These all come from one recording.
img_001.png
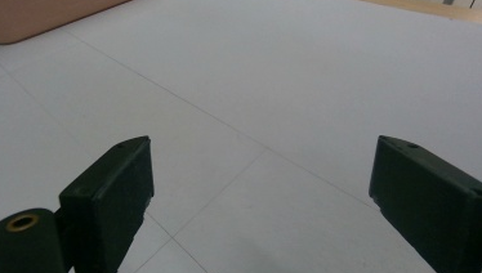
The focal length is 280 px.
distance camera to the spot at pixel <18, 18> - 0.355 m
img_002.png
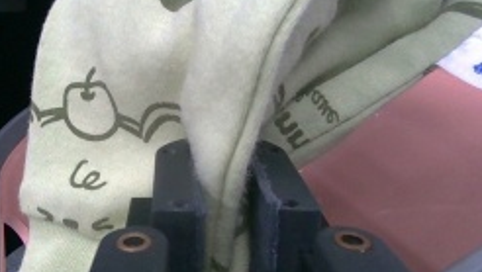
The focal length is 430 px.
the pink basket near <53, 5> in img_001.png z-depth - 0.376 m
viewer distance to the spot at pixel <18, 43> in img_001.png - 0.369 m
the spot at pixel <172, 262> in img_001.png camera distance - 0.159 m
